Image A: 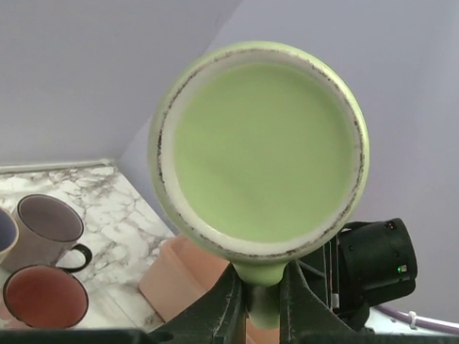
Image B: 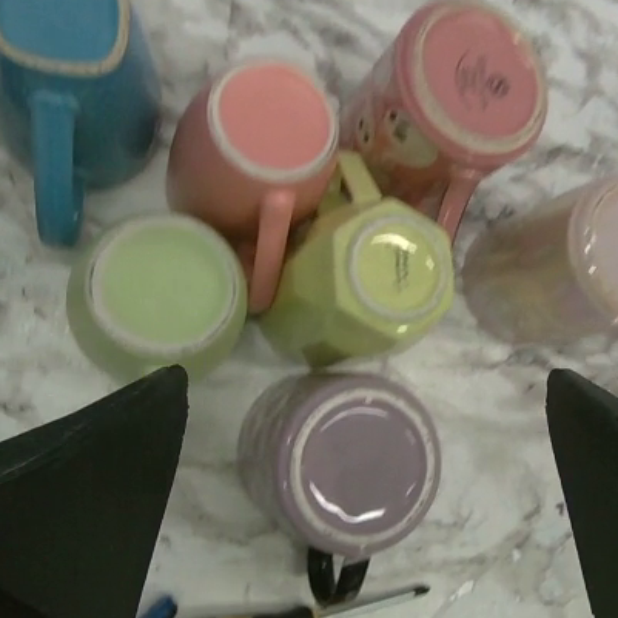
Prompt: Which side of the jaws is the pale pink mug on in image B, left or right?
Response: Right

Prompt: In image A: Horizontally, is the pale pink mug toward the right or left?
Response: Left

